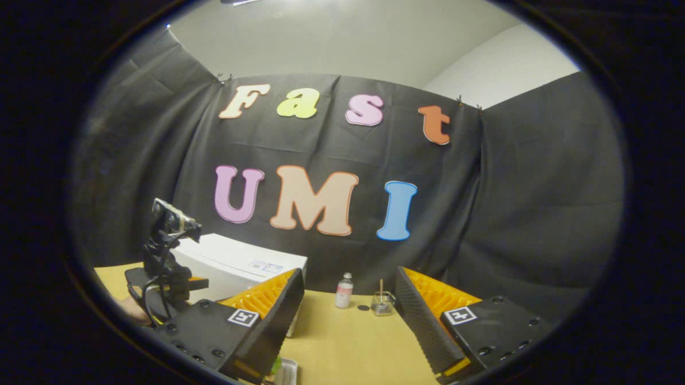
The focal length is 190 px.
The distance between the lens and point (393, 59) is 1.547 meters.
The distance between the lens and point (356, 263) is 0.772 meters.
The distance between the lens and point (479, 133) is 0.811 meters.
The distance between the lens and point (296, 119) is 0.828 meters.
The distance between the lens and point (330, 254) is 0.768 meters.
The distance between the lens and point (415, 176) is 0.813 meters.
